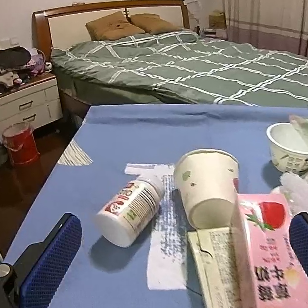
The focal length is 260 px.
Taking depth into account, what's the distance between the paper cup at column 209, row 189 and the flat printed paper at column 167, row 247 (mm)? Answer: 77
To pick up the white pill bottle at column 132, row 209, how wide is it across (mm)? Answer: 45
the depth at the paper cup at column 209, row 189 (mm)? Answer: 261
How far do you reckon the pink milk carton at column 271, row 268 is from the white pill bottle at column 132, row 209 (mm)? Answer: 147
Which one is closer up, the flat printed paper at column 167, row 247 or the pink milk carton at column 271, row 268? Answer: pink milk carton
